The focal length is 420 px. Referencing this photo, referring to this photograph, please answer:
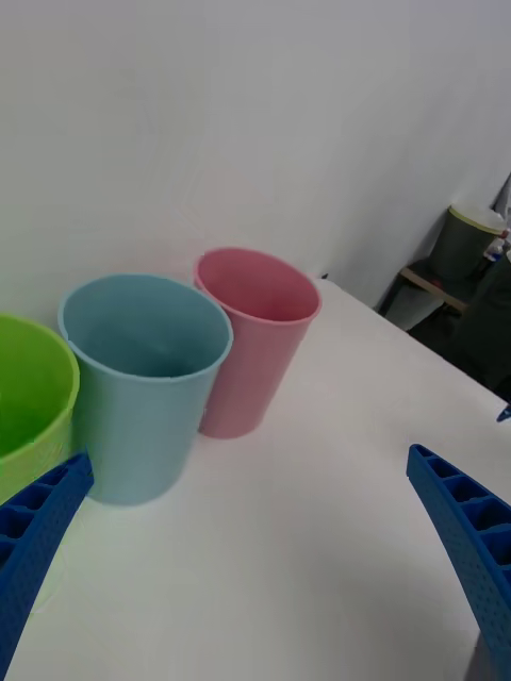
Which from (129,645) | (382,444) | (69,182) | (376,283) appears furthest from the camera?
(376,283)

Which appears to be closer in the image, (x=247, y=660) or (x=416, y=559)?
(x=247, y=660)

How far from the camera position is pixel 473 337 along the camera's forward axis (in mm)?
1113

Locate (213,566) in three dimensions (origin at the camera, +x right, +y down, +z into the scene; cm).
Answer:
(-4.5, 24.7, 45.9)

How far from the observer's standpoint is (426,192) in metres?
1.253

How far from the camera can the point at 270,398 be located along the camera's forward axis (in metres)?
0.592

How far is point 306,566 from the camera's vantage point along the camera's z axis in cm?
48.1

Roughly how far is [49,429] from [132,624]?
23.8cm

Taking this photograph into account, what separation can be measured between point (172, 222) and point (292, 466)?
38.7 cm

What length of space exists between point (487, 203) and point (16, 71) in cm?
202.2

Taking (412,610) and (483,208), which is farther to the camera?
(483,208)

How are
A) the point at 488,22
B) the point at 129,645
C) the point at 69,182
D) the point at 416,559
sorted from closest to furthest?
the point at 129,645, the point at 69,182, the point at 416,559, the point at 488,22

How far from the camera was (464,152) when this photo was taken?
1.282m

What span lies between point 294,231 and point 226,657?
69.9 centimetres

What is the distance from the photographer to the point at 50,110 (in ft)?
1.302

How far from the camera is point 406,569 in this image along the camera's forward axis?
0.504 meters

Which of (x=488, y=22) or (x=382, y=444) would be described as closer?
(x=382, y=444)

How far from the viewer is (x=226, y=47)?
19.28 inches

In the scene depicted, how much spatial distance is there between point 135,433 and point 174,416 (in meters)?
0.040

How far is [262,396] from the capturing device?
0.560 meters

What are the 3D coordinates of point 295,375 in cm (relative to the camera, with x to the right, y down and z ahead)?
(7.6, 5.9, 76.7)

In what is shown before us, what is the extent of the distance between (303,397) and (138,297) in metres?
0.362

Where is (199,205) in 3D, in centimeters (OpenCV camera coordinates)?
(-8.0, -20.1, 61.3)
